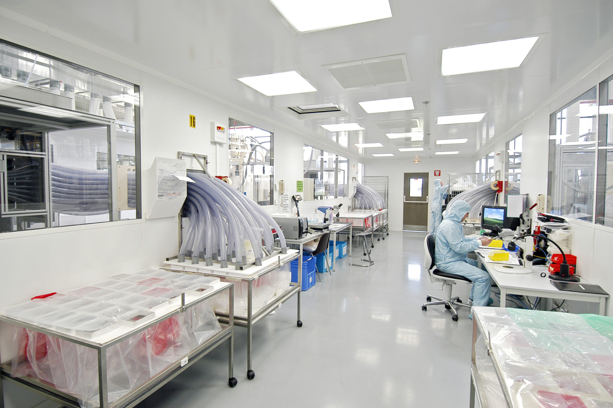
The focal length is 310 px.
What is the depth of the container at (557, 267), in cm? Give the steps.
Opposite edges: (548, 268), (575, 269)
Physical size ≈ 23.8 cm
Apparent size = sqrt((575 - 548)^2 + (269 - 268)^2) = 27 px
Depth = focal length * physical size / apparent size = 310 * 23.8 / 27 = 273.3 cm
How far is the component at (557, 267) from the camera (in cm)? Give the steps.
Opposite edges: (548, 268), (575, 268)
Physical size ≈ 23.8 cm
Apparent size = 575 - 548 = 27 px
Depth = focal length * physical size / apparent size = 310 * 23.8 / 27 = 273.3 cm
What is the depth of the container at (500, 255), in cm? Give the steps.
Opposite edges: (488, 256), (509, 255)
Physical size ≈ 22.8 cm
Apparent size = sqrt((509 - 488)^2 + (256 - 255)^2) = 21 px
Depth = focal length * physical size / apparent size = 310 * 22.8 / 21 = 336.6 cm
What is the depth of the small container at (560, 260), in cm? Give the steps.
Opposite edges: (550, 258), (576, 260)
Physical size ≈ 22.9 cm
Apparent size = sqrt((576 - 550)^2 + (260 - 258)^2) = 26 px
Depth = focal length * physical size / apparent size = 310 * 22.9 / 26 = 273.0 cm
